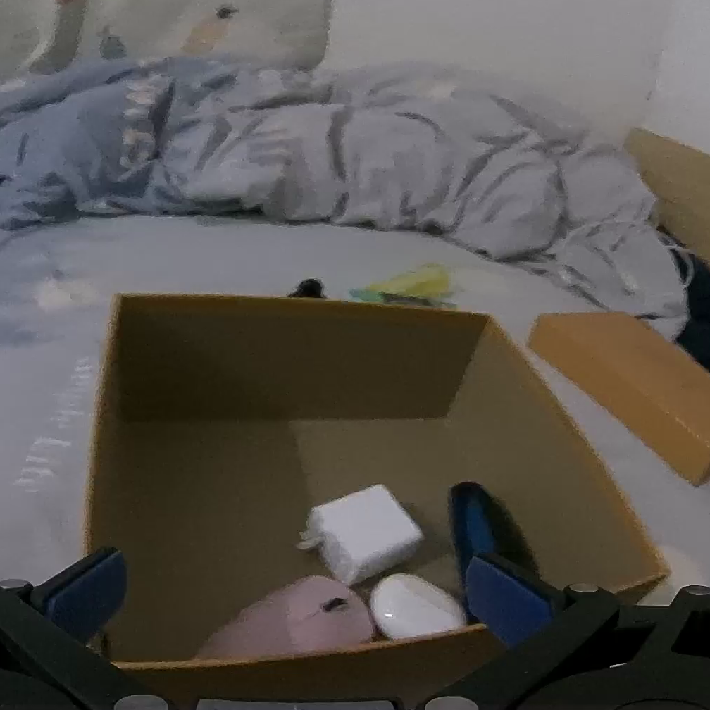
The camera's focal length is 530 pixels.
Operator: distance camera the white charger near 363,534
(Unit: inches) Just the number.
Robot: 13.4
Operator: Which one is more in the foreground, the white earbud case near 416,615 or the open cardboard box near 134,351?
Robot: white earbud case
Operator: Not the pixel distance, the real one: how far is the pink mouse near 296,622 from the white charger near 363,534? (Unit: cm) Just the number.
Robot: 8.4
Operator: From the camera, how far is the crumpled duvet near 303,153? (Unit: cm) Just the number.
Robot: 88.8
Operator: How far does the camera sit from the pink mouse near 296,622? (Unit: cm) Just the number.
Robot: 28.1
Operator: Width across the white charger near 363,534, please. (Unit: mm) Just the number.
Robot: 66
